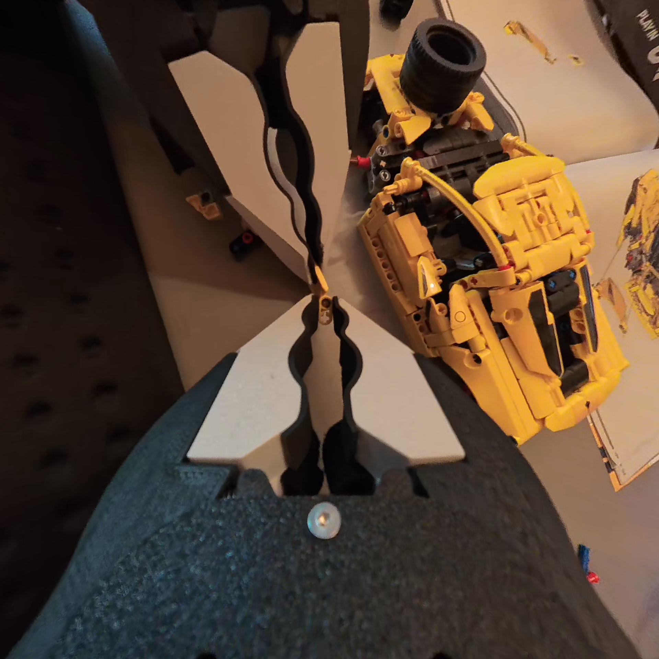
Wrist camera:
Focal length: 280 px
In three-dimensional space, how far apart are the open instruction booklet at (x=624, y=221) and pixel (x=253, y=70)? No need to be exact. Answer: 29 cm.
Which is closer: the black tyre at (x=442, y=67), the open instruction booklet at (x=624, y=221)? Answer: The black tyre.
the depth at pixel (x=486, y=615)? No need to be exact. Answer: 4 cm.
